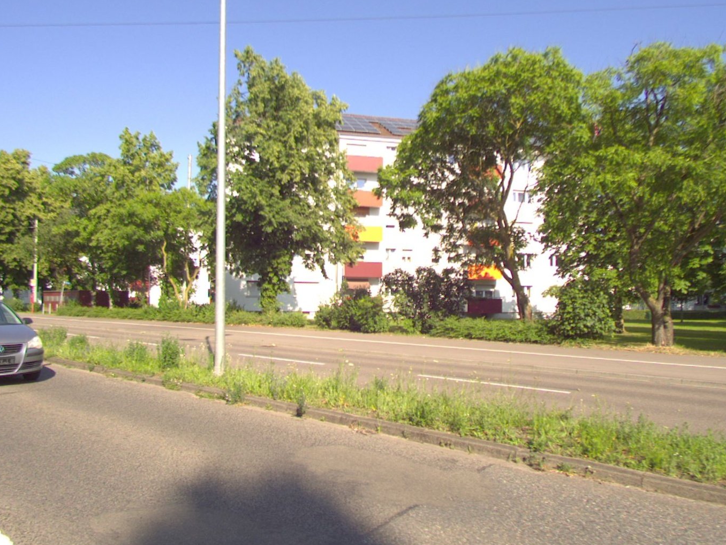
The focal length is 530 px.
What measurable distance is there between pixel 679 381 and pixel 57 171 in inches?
1707

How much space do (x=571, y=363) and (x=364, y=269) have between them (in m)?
29.3

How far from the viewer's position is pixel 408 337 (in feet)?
62.1

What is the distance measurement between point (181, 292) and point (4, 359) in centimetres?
2699

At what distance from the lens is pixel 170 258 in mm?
34535

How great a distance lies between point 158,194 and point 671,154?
90.5ft

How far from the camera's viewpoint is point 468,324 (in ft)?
64.9

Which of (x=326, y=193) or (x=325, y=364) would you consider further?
(x=326, y=193)

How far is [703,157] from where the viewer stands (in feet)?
45.0

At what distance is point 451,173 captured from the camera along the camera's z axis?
74.4ft

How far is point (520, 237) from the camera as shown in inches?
781

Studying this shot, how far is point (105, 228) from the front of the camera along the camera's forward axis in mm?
35944

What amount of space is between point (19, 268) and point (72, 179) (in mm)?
28743

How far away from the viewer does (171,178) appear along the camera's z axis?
36763mm

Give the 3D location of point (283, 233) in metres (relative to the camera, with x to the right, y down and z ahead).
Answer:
(-4.00, -1.91, 26.85)

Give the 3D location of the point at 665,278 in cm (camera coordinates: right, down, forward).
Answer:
(880, 18, 1586)

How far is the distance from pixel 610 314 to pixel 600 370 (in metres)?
5.87

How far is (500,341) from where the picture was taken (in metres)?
17.6

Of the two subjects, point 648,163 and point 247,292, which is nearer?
point 648,163

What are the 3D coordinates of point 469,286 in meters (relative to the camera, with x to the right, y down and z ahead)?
(4.54, 0.61, 22.95)

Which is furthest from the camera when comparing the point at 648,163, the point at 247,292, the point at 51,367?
the point at 247,292

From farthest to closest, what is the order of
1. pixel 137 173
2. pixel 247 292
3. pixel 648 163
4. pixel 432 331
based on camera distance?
pixel 247 292 > pixel 137 173 > pixel 432 331 > pixel 648 163

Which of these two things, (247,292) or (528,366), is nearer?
(528,366)
